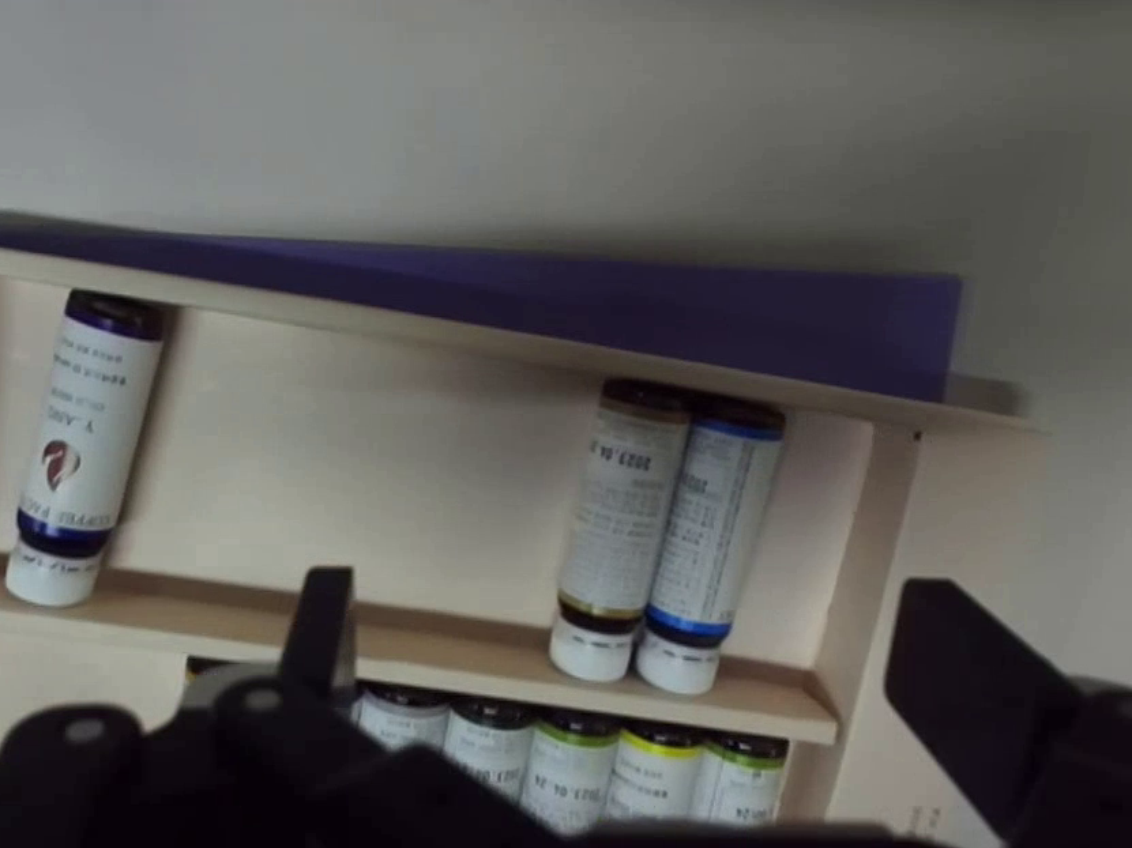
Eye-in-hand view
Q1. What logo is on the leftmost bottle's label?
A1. It has a dark red, rounded teardrop-like logo.

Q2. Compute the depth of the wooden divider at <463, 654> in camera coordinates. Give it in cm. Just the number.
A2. 26.9

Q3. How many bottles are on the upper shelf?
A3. Three bottles

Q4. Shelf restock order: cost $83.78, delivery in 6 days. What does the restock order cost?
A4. $83.78

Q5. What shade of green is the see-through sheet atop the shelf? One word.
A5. Purple

